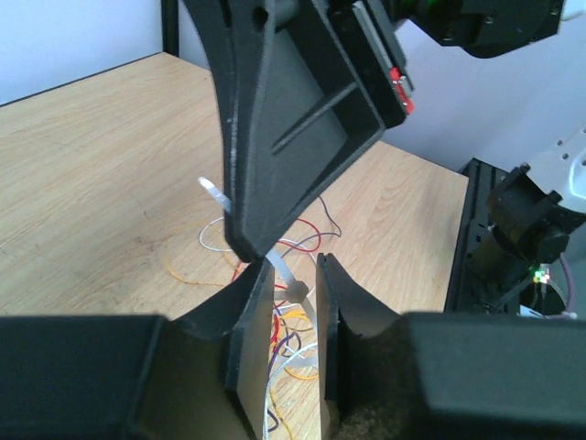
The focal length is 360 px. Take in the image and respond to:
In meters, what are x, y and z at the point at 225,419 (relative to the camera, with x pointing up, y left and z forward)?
(-0.038, 0.013, 0.068)

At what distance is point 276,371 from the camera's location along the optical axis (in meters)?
0.332

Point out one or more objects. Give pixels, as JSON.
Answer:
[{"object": "white zip tie", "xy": [295, 291]}]

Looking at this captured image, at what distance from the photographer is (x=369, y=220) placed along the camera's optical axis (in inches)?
20.63

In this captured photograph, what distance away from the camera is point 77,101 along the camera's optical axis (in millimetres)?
600

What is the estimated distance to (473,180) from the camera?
66.4 centimetres

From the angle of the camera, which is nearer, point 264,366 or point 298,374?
point 264,366

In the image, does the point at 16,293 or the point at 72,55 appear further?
the point at 72,55

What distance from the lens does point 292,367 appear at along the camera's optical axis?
1.137 feet

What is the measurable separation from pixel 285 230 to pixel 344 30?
0.265 ft

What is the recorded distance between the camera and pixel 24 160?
47.5 centimetres

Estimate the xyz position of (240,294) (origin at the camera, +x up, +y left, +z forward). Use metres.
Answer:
(-0.020, 0.014, 0.095)

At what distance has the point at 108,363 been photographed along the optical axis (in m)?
0.032

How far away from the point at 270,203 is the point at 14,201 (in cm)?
44.3

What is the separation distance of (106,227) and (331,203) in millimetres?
303

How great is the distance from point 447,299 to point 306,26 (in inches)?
15.74

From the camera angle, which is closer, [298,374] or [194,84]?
[298,374]

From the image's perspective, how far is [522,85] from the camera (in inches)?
24.06
